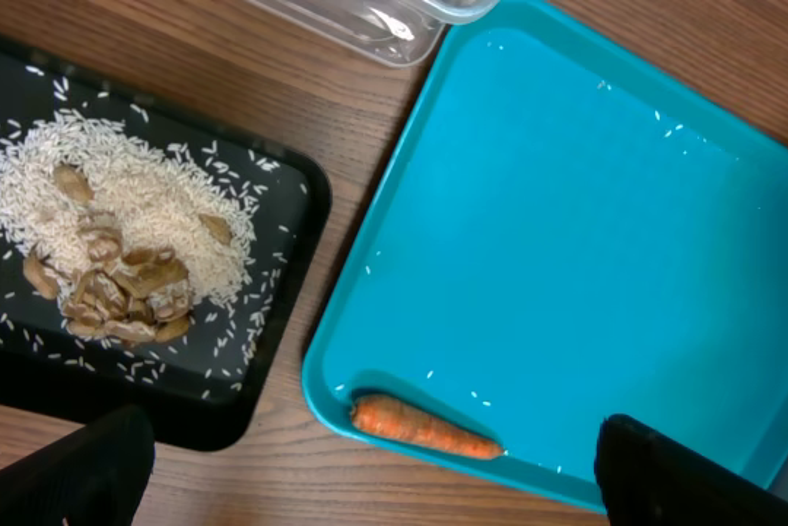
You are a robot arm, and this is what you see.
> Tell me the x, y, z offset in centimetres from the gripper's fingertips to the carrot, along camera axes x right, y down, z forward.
[0.7, 6.9, 22.1]
